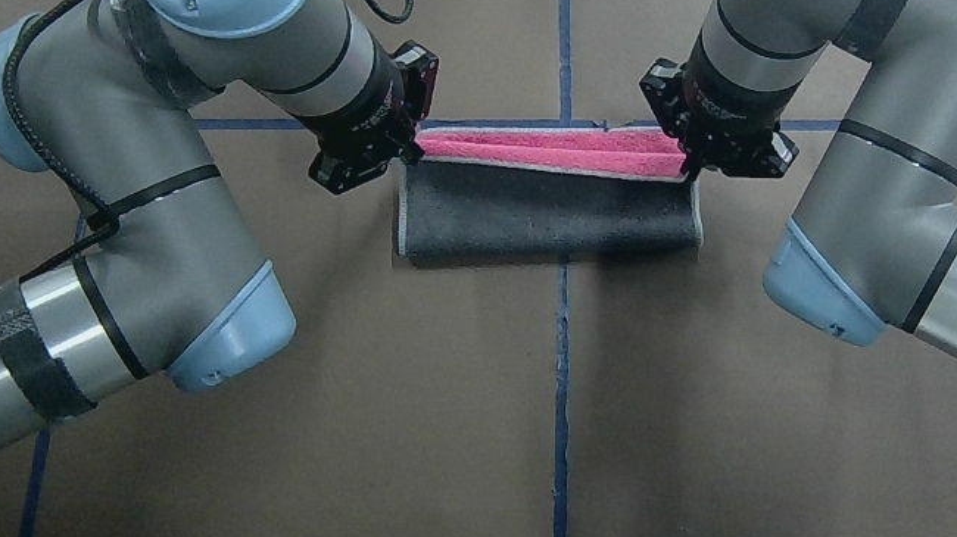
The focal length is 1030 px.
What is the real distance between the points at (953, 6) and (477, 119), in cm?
45.9
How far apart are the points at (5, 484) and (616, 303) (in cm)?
49.1
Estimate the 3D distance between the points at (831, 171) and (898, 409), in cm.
31.5
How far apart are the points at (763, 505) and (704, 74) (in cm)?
33.5
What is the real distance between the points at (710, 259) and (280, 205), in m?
0.363
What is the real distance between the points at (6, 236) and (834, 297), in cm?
68.5
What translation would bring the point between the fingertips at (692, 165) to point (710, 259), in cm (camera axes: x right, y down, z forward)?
1.6, 7.7, 1.5
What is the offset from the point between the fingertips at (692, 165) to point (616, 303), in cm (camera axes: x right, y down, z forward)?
-6.2, 11.3, 0.1
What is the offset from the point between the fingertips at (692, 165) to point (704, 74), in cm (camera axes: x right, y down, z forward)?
-0.9, -4.6, -16.7
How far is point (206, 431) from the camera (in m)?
0.799
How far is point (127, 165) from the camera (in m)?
0.544
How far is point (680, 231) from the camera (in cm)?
84.6
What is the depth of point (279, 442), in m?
0.796
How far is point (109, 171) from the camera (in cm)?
54.3
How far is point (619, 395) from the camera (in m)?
0.817
